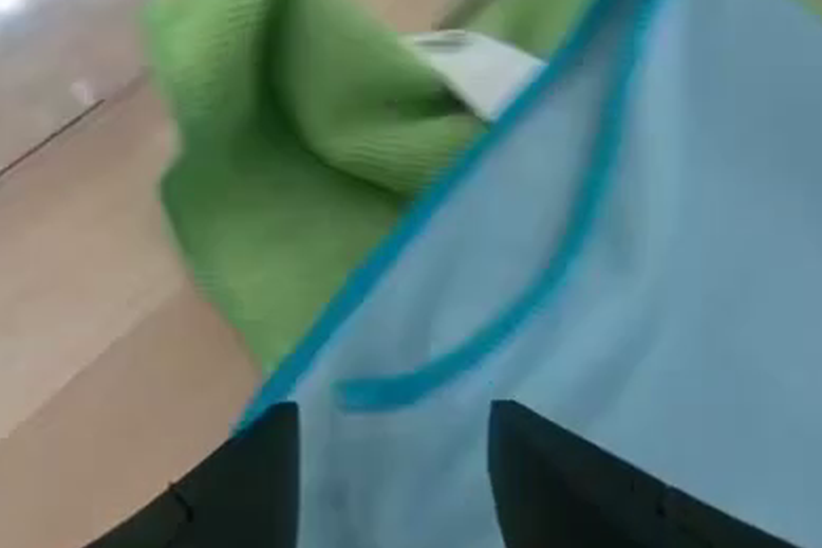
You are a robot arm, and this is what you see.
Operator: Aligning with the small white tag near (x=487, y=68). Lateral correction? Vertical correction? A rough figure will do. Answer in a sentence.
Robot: It needs 3 cm right and 6 cm up.
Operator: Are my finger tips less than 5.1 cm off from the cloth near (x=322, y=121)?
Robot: Nope.
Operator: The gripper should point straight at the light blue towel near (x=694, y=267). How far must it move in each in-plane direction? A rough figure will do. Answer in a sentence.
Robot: Go 8 cm right and 1 cm up.
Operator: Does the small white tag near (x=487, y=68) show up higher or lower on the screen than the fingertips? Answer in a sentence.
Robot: In the image, the small white tag near (x=487, y=68) appears higher than the fingertips.
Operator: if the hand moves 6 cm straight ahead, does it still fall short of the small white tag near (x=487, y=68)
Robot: Yep.
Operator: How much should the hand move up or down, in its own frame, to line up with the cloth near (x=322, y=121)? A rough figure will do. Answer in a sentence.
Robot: It's 4 cm up in the gripper's frame.
